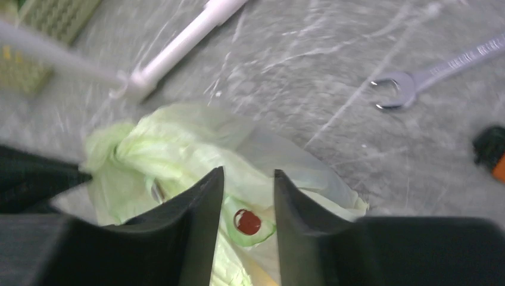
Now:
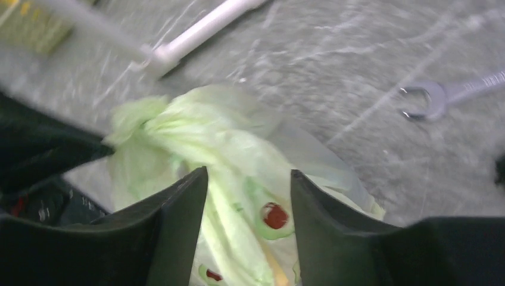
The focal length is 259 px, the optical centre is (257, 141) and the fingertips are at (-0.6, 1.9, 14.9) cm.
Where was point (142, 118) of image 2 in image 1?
[113, 143]
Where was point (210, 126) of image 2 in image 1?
[173, 142]
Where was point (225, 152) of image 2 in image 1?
[189, 166]
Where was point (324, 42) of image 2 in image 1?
[292, 47]
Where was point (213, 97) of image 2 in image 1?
[178, 114]
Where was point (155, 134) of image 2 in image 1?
[126, 157]
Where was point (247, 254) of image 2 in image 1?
[224, 264]
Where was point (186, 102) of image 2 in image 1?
[151, 122]
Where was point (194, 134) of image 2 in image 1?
[158, 152]
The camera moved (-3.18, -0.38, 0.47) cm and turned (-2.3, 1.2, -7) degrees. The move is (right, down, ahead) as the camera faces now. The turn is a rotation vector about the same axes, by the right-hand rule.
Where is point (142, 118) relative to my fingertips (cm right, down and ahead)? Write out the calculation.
In image 1: (113, 143)
Lens distortion: small
Corrected for the turn = (113, 143) rotated by (2.3, -1.2, 7) degrees = (107, 114)
Disparity in x = 107 - 142 = -35 px
Pixels from centre = 107 - 257 = -150 px
Depth = (focal length * move right - pixels from centre * move ahead) / disparity = (259 * (-3.18) - (-150) * 0.47) / (-35) = (-823.62 - (-70.5)) / (-35) = -753.12 / (-35) = 21.5 cm
Right of the camera = (x - centre x) * depth / focal length = (142 - 257) * 21.5 / 259 = -9.5 cm
Down from the camera = (y - centre y) * depth / focal length = (118 - 141) * 21.5 / 259 = -1.9 cm
From the fingertips = (right, down, depth) - fingertips = (-9.5, -1.9, 21.5) - (-0.6, 1.9, 14.9) = (-8.9, -3.8, 6.6) cm
Between the fingers? no
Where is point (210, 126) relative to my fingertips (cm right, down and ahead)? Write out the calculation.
In image 1: (173, 142)
Lens distortion: small
Corrected for the turn = (173, 142) rotated by (2.3, -1.2, 7) degrees = (168, 121)
Disparity in x = 168 - 210 = -42 px
Pixels from centre = 168 - 257 = -89 px
Depth = (focal length * move right - pixels from centre * move ahead) / disparity = (259 * (-3.18) - (-89) * 0.47) / (-42) = (-823.62 - (-41.83)) / (-42) = -781.79 / (-42) = 18.6 cm
Right of the camera = (x - centre x) * depth / focal length = (210 - 257) * 18.6 / 259 = -3.4 cm
Down from the camera = (y - centre y) * depth / focal length = (126 - 141) * 18.6 / 259 = -1.1 cm
From the fingertips = (right, down, depth) - fingertips = (-3.4, -1.1, 18.6) - (-0.6, 1.9, 14.9) = (-2.8, -3.0, 3.7) cm
Between the fingers? no
